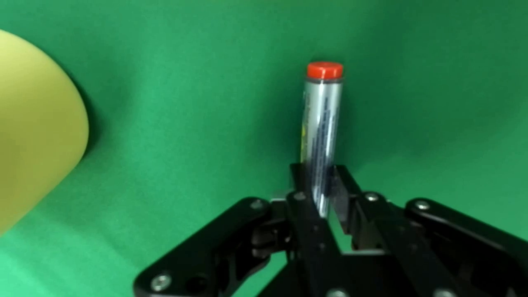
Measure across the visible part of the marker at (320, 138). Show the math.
Physical size ≈ 1.7 cm
Edges: (301, 136), (335, 140)
Size in the image = √((335 − 301)² + (140 − 136)²) = 34 px
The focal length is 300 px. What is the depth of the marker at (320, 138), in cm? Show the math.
Distance from the camera = focal length × physical size / size in the image = 300 × 1.7 / 34 = 15.0 cm
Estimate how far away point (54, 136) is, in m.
0.138
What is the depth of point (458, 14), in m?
0.150
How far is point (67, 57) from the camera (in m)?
0.156
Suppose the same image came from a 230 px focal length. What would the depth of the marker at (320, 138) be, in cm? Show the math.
Distance from the camera = focal length × physical size / size in the image = 230 × 1.7 / 34 = 11.5 cm
